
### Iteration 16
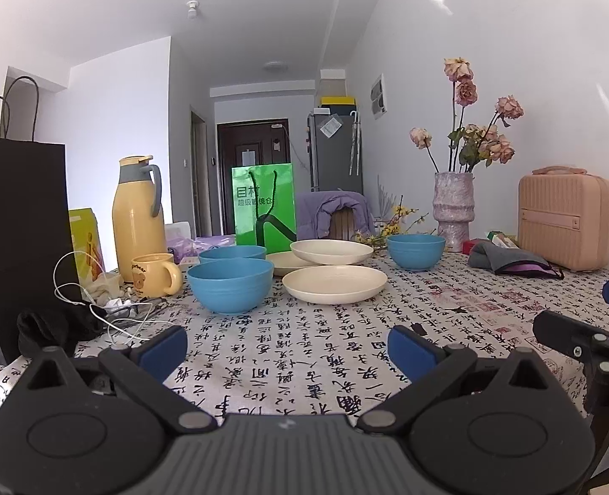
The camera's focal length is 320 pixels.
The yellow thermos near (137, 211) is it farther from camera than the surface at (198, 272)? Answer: Yes.

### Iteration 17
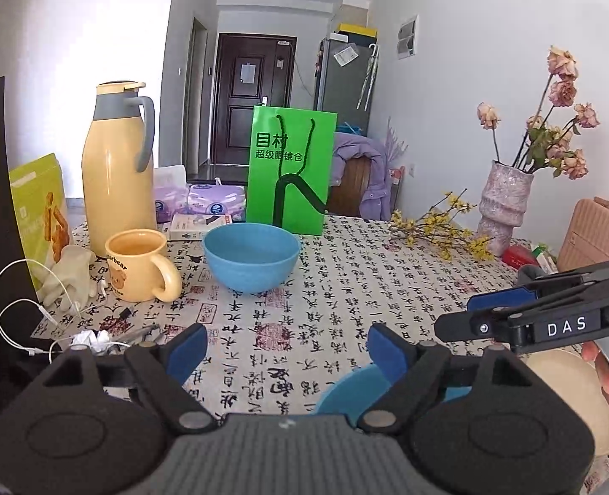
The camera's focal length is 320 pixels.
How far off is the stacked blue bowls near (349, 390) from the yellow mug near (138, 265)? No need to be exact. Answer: 31 centimeters.
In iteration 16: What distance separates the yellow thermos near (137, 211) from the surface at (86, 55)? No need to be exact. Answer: 331 centimeters.
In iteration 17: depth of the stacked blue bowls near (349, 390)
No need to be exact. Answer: 22 centimeters.
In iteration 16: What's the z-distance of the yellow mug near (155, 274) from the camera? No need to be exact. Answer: 57 centimeters.
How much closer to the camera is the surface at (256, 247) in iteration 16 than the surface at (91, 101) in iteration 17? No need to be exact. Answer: 148 centimeters.
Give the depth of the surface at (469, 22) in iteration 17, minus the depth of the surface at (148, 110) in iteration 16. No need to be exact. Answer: -145 centimeters.
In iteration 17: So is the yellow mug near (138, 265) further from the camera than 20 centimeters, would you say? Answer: Yes.
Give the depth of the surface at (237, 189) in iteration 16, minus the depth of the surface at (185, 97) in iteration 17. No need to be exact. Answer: -236 centimeters.
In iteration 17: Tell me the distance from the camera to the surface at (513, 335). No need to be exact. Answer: 14 centimeters.
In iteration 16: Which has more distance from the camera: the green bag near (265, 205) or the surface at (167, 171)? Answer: The surface at (167, 171).
